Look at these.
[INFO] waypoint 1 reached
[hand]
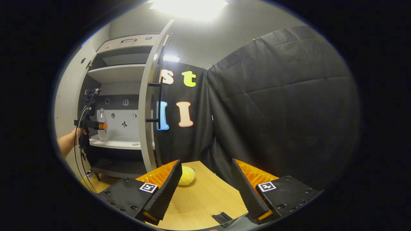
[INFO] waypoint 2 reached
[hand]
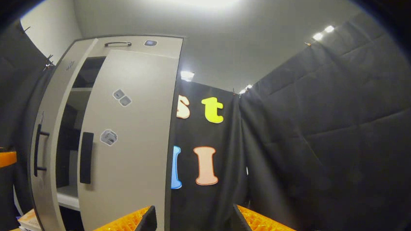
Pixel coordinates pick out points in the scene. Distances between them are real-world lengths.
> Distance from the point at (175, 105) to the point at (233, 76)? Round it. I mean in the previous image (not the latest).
69 centimetres
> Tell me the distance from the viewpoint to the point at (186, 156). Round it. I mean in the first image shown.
108 centimetres
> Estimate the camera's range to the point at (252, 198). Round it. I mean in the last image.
96 centimetres
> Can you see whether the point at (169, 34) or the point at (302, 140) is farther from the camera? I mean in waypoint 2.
the point at (302, 140)
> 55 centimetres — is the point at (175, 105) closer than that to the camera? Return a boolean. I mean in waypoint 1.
false
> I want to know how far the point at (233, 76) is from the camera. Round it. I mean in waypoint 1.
93 centimetres
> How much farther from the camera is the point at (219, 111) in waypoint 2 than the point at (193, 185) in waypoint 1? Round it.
80 centimetres
